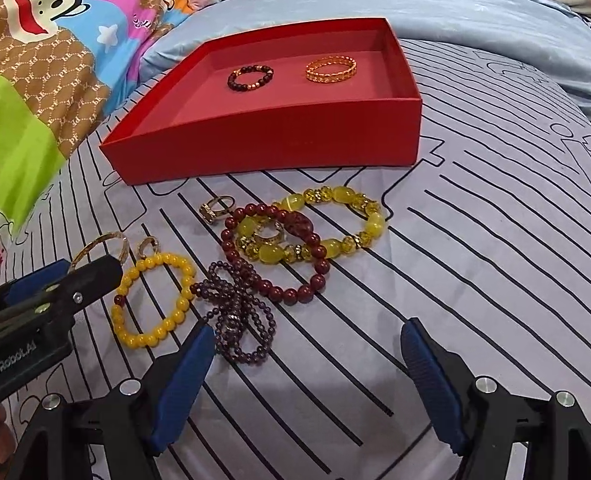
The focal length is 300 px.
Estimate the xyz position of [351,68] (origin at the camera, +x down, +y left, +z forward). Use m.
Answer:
(-0.179, -0.057, 0.274)

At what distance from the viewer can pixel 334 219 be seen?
0.576ft

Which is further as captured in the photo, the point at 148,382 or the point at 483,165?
the point at 483,165

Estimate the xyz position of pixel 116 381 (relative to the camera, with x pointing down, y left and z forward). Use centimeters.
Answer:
(8.1, 10.5, 14.0)

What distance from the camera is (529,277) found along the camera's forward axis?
0.413ft

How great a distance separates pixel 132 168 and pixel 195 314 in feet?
0.467

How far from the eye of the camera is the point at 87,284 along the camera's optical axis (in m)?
0.119

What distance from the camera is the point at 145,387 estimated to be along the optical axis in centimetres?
7.3

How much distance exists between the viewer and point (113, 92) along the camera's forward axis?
409 mm

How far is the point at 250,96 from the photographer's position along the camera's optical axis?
0.954ft

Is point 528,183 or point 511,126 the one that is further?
point 511,126

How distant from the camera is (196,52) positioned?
0.320 meters

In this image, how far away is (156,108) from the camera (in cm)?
26.6

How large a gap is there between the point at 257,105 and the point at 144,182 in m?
0.130

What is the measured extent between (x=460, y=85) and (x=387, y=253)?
0.223 m

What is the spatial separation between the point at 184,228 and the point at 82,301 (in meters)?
0.093

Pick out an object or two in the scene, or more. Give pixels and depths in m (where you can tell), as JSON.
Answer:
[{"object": "red tray", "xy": [267, 155], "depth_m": 0.195}, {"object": "grey striped sheet", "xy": [477, 262], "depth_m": 0.139}, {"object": "yellow bead bracelet", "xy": [153, 299]}, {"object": "gold chain bracelet", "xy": [331, 69]}, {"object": "purple bead strand", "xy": [236, 311]}, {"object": "yellow-green bracelet", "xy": [331, 248]}]

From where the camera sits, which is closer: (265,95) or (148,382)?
(148,382)
